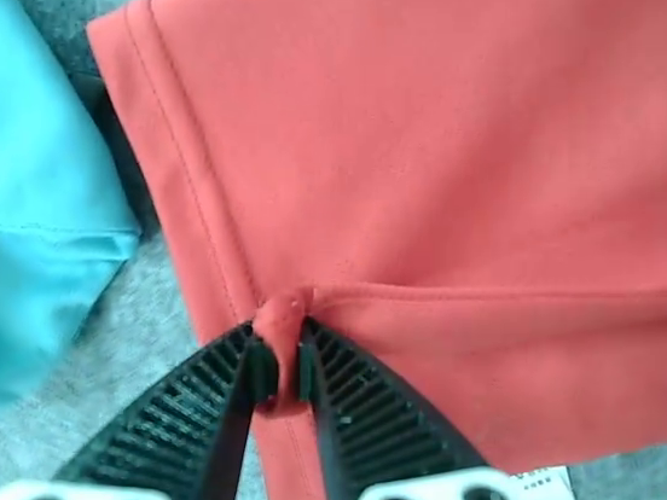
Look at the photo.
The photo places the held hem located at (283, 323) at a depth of twelve centimetres.
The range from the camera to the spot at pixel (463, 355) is fourteen centimetres.
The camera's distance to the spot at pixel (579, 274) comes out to fourteen centimetres.
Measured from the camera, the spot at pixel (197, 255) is fifteen centimetres away.
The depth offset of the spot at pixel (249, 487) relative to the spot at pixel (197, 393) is seven centimetres.
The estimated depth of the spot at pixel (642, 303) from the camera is thirteen centimetres.
